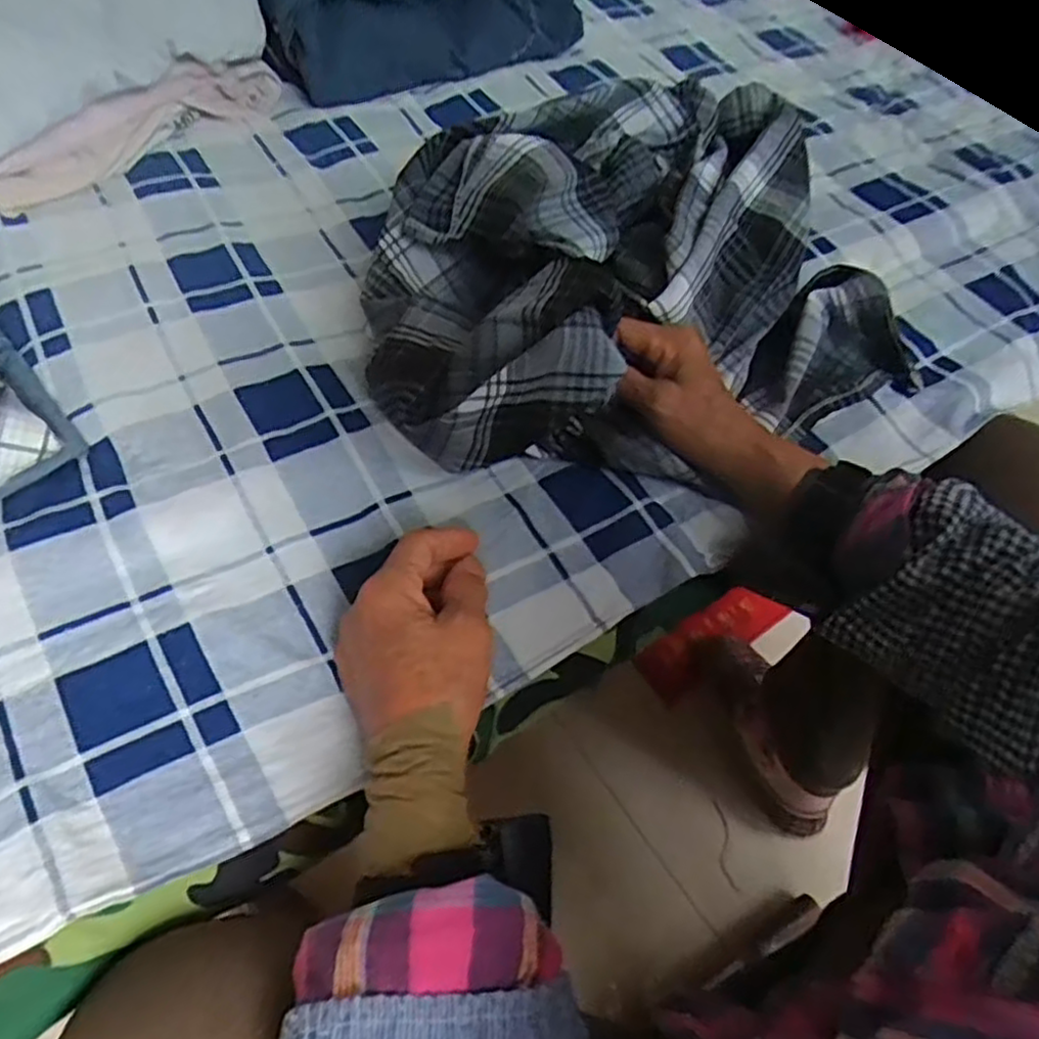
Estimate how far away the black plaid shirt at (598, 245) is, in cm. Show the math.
Opposite edges: (362, 300), (892, 304)
True size ≈ 39.5 cm
Apparent size = √((892 - 362)² + (304 - 300)²) = 530 px
Focal length ≈ 730 px
Depth = focal length · true size / apparent size = 730 · 39.5 / 530 = 54.4 cm
